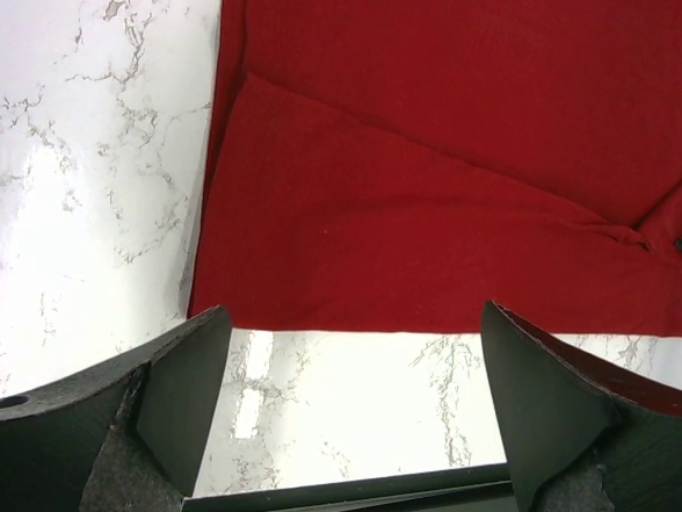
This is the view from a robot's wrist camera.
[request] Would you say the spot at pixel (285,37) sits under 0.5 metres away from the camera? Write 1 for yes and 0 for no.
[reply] 1
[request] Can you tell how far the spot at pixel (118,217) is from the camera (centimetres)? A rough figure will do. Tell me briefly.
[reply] Along the camera's viewing axis, the spot at pixel (118,217) is 25 centimetres out.
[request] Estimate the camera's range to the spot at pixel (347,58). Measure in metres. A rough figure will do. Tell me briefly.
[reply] The spot at pixel (347,58) is at a depth of 0.28 metres.
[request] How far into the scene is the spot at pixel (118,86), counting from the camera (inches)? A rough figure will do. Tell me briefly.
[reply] The depth of the spot at pixel (118,86) is 9 inches.
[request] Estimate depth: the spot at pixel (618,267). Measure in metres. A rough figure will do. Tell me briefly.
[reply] From where the picture was taken, the spot at pixel (618,267) is about 0.43 metres away.
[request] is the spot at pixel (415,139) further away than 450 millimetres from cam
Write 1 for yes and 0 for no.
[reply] 0
